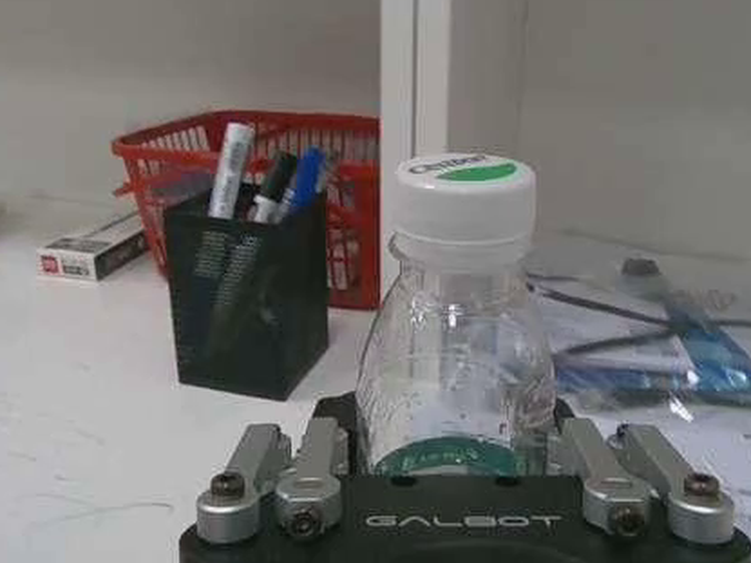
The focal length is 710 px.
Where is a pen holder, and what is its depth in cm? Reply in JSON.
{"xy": [250, 281], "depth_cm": 39.4}
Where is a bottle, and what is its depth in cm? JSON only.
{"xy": [455, 386], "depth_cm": 16.8}
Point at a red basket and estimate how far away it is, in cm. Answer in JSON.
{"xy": [169, 156], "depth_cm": 50.9}
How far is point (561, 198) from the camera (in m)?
0.625
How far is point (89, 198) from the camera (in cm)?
78.7
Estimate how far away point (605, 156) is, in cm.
60.1
